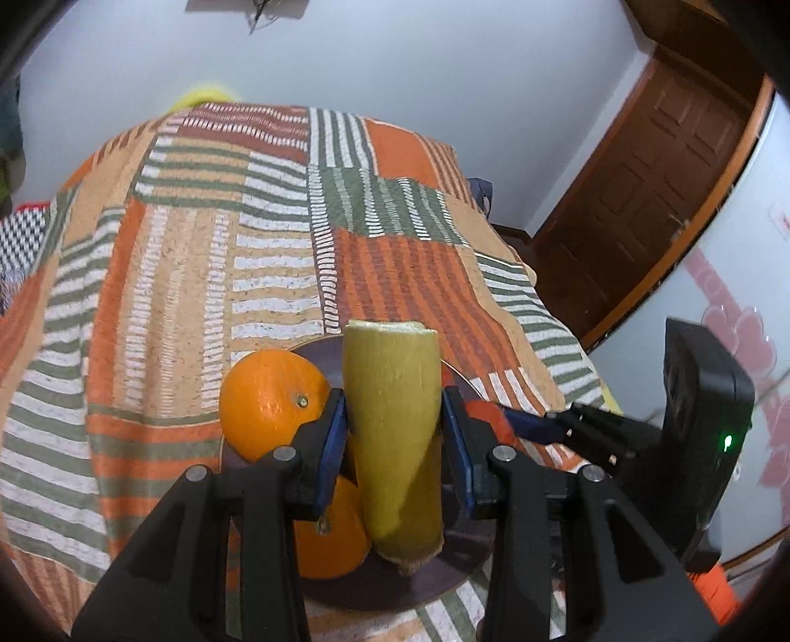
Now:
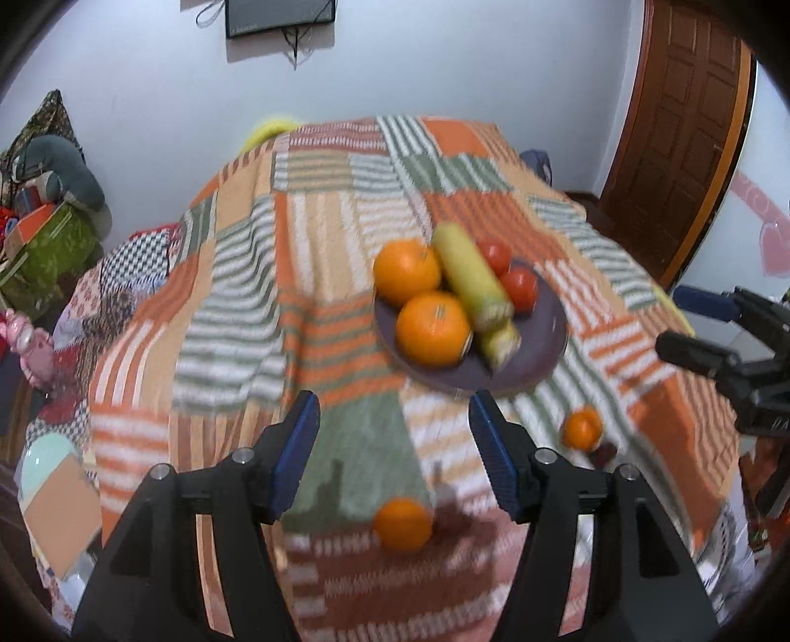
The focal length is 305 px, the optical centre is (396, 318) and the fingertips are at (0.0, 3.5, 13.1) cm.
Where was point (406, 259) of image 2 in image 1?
[271, 397]
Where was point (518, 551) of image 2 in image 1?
out of view
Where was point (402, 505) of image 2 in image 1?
out of view
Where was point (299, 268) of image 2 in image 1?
[126, 355]
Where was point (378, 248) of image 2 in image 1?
[248, 325]
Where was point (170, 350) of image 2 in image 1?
out of view
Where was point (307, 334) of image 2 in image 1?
[130, 479]
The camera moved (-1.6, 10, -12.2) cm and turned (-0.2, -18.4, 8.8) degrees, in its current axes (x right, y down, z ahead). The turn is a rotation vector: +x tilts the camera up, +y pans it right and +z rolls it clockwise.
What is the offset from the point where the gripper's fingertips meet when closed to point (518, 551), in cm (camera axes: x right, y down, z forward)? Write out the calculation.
Same point in image 1: out of view, so can't triangulate
Depth ≈ 14.9 cm
Right of the camera ≈ 8.3 cm
Down from the camera ≈ 15.8 cm
From the fingertips = (right, down, depth) - fingertips = (8.3, 15.8, 14.9) - (0.0, 3.5, 13.1) = (8.3, 12.3, 1.8) cm
Would closing now pinch that exact spot? no
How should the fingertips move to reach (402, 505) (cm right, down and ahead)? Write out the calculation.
Same point in image 1: out of view, so can't triangulate
Depth ≈ 15.8 cm
Right of the camera ≈ 0.4 cm
Down from the camera ≈ 11.2 cm
From the fingertips = (right, down, depth) - fingertips = (0.4, 11.2, 15.8) - (0.0, 3.5, 13.1) = (0.4, 7.7, 2.7) cm
Would closing now pinch that exact spot? no
